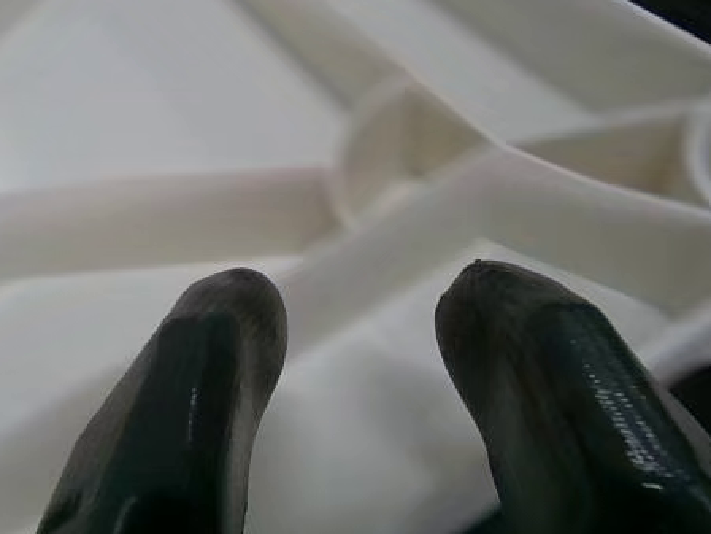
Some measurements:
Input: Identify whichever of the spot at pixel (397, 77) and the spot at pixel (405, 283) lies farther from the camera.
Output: spot at pixel (397, 77)
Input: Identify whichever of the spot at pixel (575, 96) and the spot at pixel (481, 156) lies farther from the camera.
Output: spot at pixel (575, 96)
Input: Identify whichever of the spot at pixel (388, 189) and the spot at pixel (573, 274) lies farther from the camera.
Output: spot at pixel (388, 189)
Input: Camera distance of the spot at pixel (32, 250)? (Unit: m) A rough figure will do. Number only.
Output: 0.15
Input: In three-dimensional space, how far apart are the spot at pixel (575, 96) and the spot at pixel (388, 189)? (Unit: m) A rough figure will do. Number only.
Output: 0.05
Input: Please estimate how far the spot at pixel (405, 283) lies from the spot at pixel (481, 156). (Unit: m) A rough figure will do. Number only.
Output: 0.03
